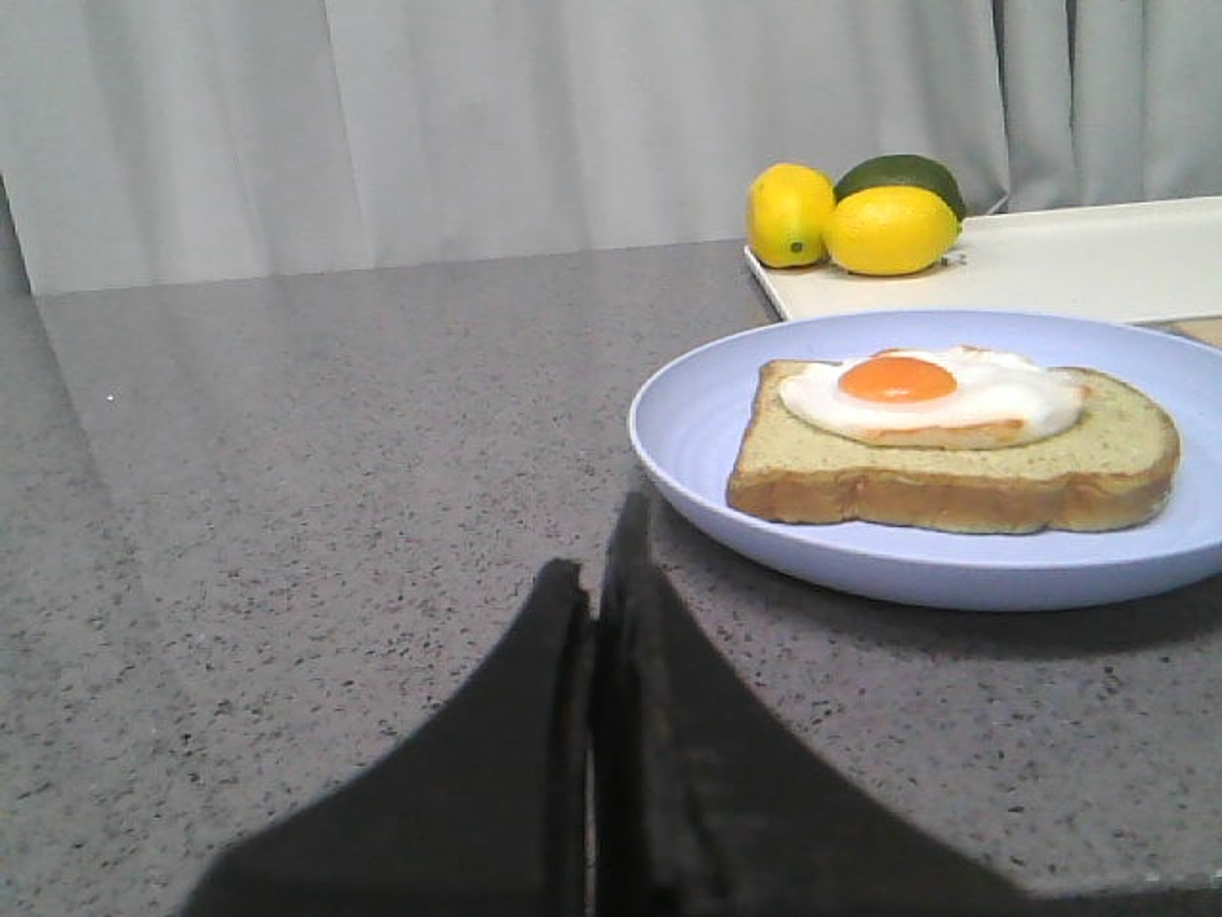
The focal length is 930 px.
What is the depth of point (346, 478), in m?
0.39
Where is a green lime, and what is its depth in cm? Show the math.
Pixel: (913, 170)
Endpoints: (847, 172), (960, 190)
Size in the image = √((960 − 847)² + (190 − 172)²) = 114 px
Real size ≈ 7.3 cm
Distance from the camera = focal length × real size ÷ size in the image = 930 × 7.3 ÷ 114 = 59.6 cm
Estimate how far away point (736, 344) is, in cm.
41.3
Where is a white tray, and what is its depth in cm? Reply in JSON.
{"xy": [1121, 262], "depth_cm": 59.2}
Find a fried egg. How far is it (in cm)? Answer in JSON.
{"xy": [961, 396], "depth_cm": 31.9}
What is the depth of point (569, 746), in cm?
8.6
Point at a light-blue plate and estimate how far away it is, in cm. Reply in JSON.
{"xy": [690, 415], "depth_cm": 37.5}
